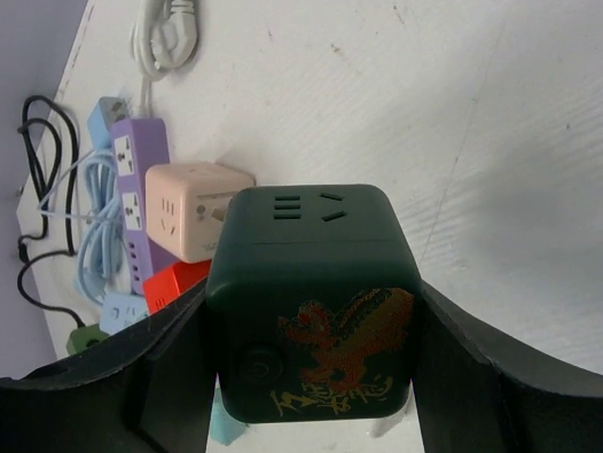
Question: The dark green cube plug at (311, 260) closer than 7 centimetres to the fingertips?
a. Yes
b. No
Answer: a

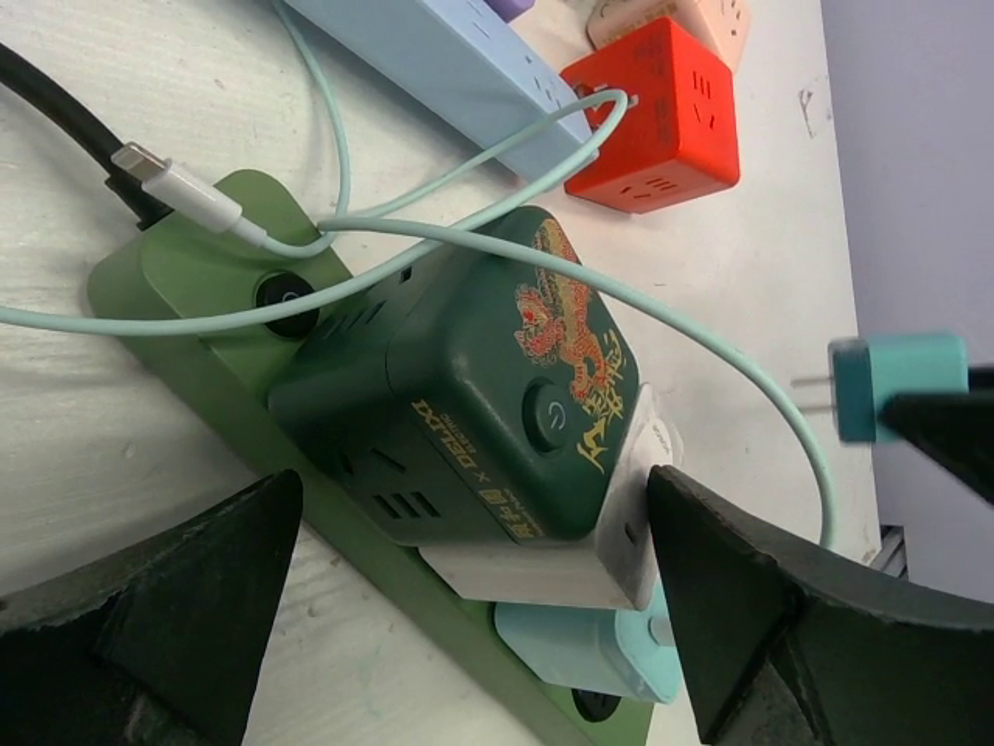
Question: The small teal USB charger plug at (892, 386) closer than 10 centimetres to the fingertips?
a. Yes
b. No
Answer: b

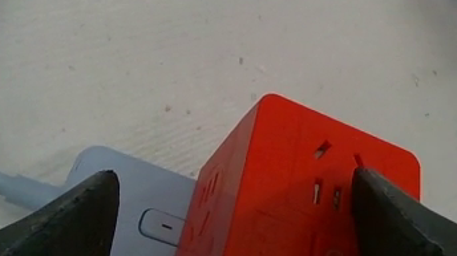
Question: The red cube adapter at (290, 235) closer than 5.5 centimetres to the fingertips?
a. No
b. Yes
Answer: b

